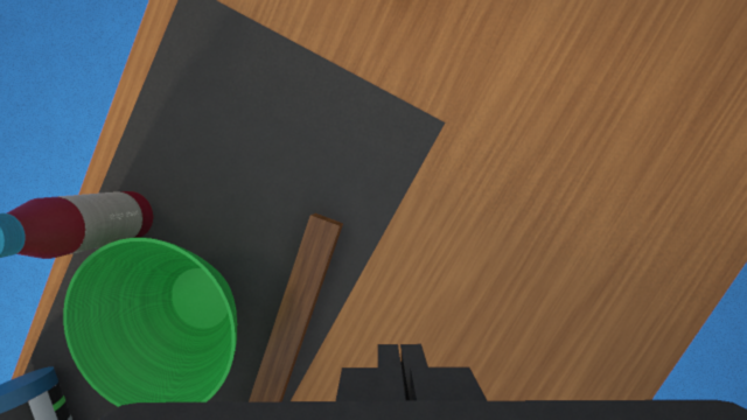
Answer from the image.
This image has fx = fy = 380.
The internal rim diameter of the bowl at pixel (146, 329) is 141 mm.
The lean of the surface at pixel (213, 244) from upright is 90°.
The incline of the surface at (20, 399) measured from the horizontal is 58°.
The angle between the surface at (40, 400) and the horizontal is 81°.
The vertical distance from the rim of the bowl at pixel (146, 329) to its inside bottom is 73 mm.
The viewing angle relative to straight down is 10°.
